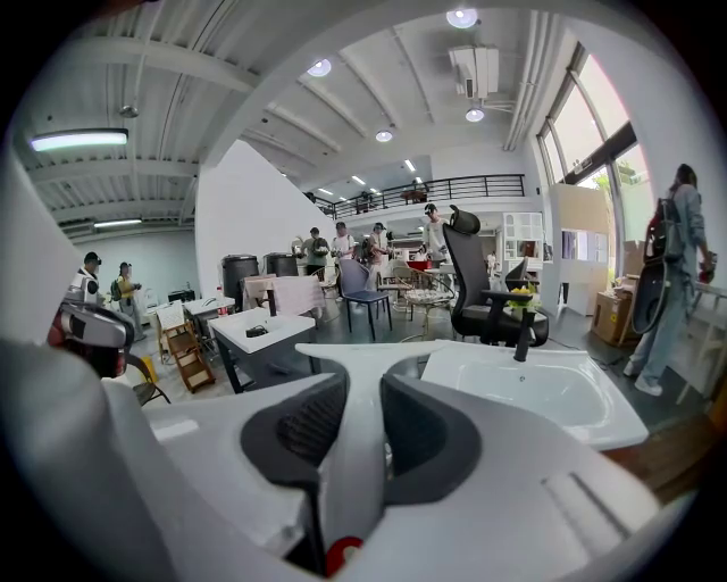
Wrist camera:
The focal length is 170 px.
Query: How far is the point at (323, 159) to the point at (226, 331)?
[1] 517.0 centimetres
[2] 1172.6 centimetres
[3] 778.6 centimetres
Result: 3
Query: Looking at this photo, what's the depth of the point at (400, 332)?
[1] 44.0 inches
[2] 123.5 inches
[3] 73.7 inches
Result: 3
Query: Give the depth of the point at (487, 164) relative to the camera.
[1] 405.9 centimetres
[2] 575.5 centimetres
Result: 1
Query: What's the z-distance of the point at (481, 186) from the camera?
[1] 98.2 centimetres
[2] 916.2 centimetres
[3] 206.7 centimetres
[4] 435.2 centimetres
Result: 4
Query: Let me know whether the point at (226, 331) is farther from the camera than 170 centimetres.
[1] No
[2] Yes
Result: 1
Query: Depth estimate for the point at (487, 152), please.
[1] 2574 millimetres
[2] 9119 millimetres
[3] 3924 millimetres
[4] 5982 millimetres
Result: 3
